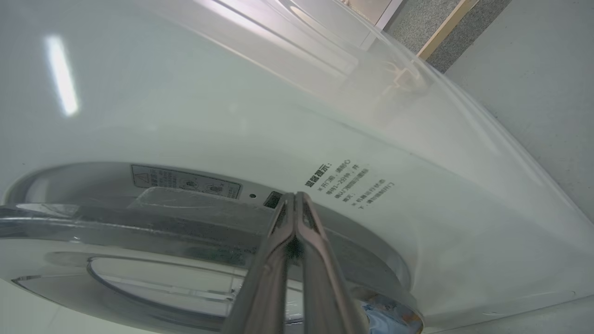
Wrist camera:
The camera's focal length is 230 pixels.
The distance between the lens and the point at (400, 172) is 0.146 m.
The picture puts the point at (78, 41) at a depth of 0.099 m.
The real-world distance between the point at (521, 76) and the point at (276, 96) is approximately 0.697 m.
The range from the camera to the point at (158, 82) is 0.112 m.
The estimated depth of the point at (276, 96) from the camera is 0.116 m.
